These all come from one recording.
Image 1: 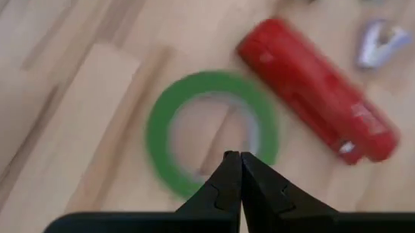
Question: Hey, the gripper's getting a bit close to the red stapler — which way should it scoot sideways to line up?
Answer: right

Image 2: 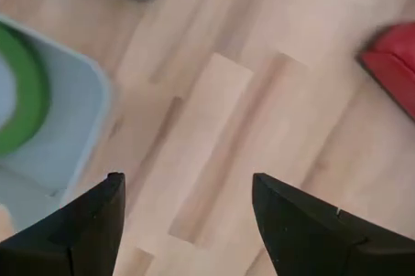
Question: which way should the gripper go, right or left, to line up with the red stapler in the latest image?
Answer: right

